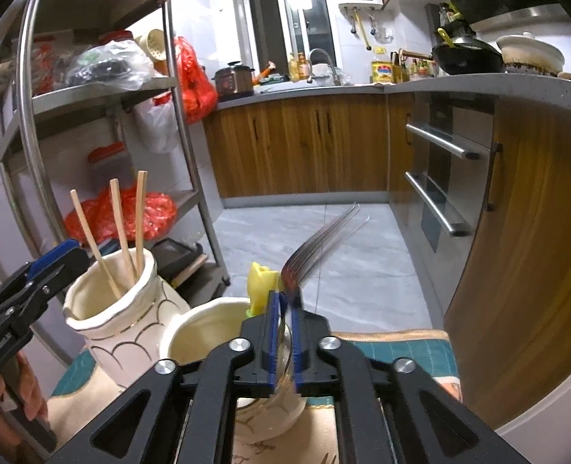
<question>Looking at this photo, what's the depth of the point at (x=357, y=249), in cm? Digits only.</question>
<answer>117.8</answer>
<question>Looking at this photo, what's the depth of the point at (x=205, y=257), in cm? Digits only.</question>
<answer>88.7</answer>
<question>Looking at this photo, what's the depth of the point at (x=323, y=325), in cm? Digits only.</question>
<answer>9.0</answer>
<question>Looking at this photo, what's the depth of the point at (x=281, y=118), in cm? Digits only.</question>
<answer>137.3</answer>
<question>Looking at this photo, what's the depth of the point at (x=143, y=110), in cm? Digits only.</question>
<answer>73.6</answer>
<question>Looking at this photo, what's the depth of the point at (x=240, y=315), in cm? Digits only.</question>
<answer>15.4</answer>
